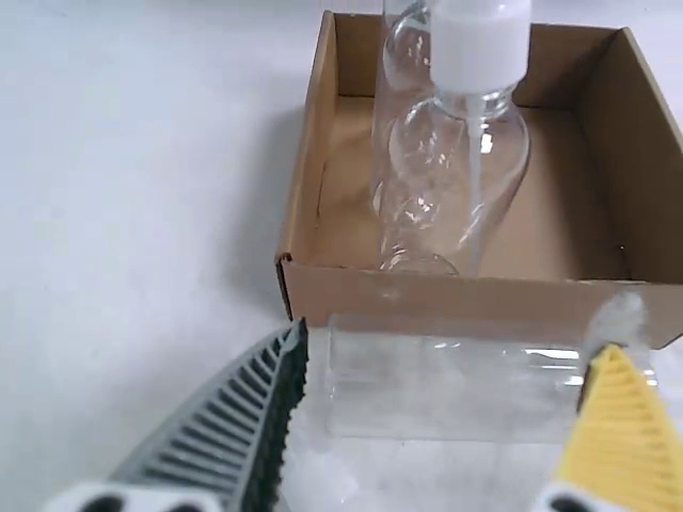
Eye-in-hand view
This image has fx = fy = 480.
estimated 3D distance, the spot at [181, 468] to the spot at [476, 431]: 0.13 meters.
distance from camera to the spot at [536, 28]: 0.25 meters.
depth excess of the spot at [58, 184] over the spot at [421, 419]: 0.07 meters.
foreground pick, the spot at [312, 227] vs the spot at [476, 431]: The spot at [476, 431].
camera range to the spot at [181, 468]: 0.08 meters.
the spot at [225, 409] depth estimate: 0.10 meters.
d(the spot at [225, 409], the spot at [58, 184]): 0.21 meters.
